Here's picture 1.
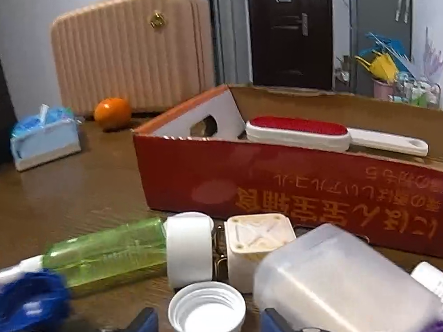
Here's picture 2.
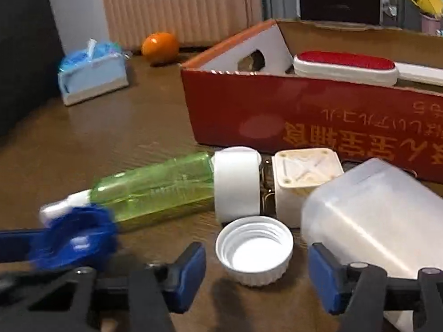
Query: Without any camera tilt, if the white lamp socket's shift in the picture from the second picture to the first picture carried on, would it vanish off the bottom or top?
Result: Bottom.
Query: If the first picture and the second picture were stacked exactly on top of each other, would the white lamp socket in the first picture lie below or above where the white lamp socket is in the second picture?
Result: Below.
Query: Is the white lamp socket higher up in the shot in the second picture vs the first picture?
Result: Yes.
